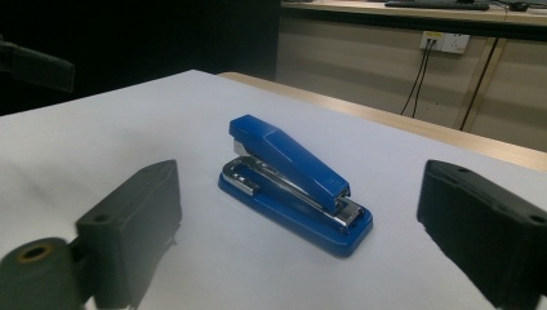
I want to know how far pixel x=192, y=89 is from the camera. It's 479 millimeters away.
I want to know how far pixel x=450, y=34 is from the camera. It's 1151 millimeters away.
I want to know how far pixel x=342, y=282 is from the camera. It's 175 millimeters away.
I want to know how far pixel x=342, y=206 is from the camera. It's 204 millimeters away.
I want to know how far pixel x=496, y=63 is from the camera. It's 1118 millimeters away.
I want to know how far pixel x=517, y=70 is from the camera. It's 1093 millimeters away.
